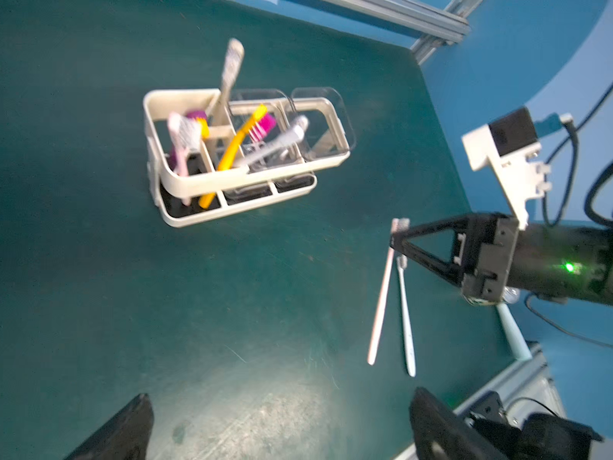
Let me know the depth of the toothbrush holder at 192,183.
1) 3in
2) 8in
3) 1in
4) 5in
2

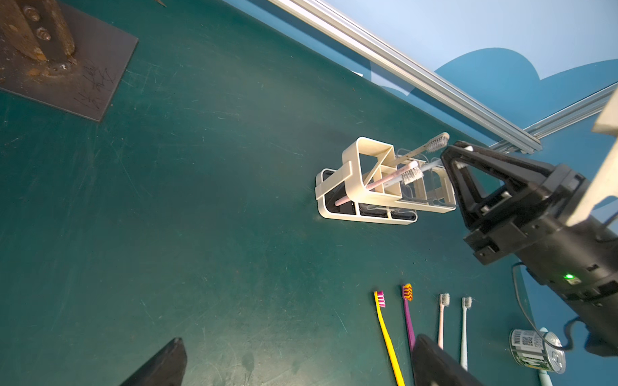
Let me know the depth of the beige toothbrush at 436,143.
1) 18in
2) 11in
2

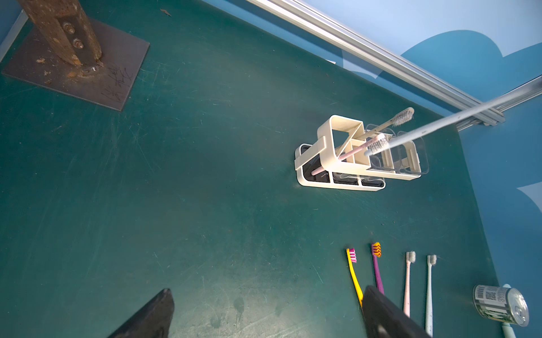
Let me know the depth of the metal plate at 123,58.
1) 12in
2) 20in
1

